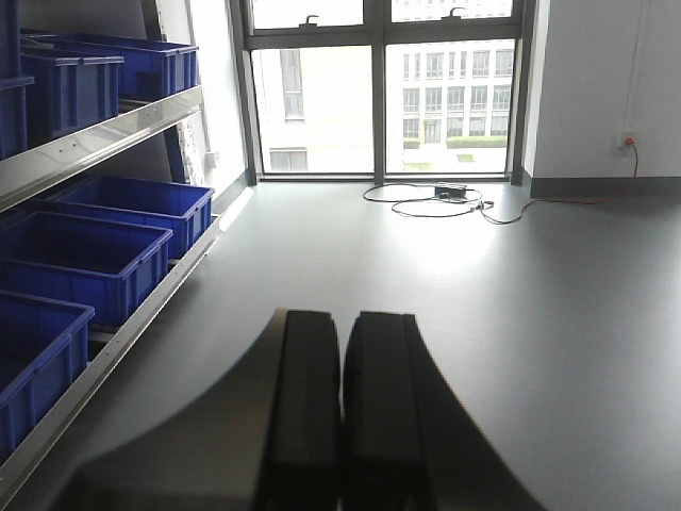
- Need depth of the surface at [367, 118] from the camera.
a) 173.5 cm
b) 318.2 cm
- b
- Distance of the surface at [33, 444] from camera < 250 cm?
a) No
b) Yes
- b
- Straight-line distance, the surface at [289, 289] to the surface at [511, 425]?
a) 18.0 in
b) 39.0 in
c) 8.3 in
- b
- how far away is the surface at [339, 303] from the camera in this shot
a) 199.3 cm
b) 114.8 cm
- a
